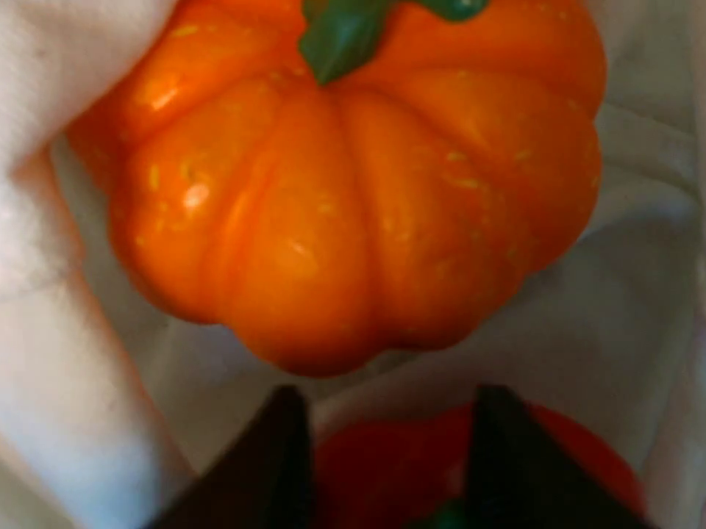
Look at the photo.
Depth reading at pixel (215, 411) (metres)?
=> 0.134 meters
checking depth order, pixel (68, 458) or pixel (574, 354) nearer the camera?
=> Pixel (68, 458)
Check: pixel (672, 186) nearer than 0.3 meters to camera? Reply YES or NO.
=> YES
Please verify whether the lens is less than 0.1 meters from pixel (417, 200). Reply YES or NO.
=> YES
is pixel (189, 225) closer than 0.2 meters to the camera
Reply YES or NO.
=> YES
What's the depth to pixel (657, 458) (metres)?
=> 0.152 meters
